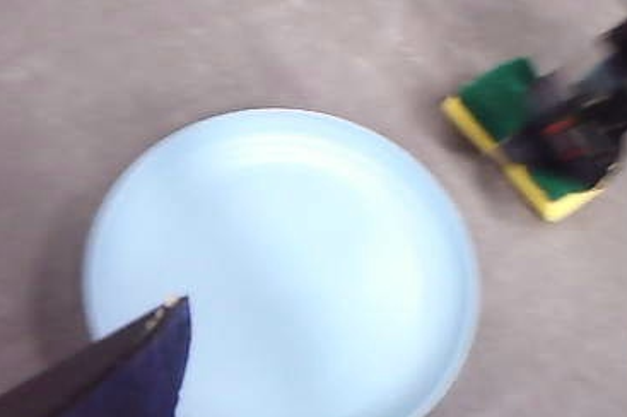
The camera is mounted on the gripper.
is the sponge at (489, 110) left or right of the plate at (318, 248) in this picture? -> Right
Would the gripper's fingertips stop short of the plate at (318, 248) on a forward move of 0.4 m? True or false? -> False
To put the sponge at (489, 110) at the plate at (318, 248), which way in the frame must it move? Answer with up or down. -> Down
